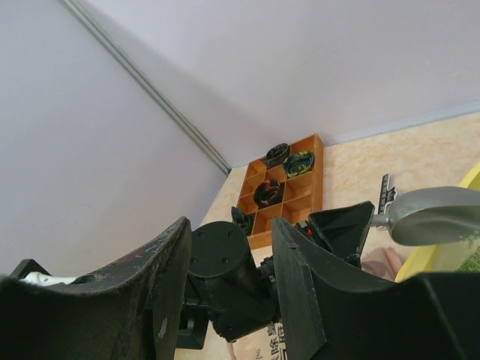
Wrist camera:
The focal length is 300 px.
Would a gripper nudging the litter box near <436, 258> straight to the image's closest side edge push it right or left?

Right

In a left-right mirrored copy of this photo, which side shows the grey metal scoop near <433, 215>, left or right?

Left

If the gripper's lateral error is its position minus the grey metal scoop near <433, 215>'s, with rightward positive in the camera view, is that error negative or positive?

Negative

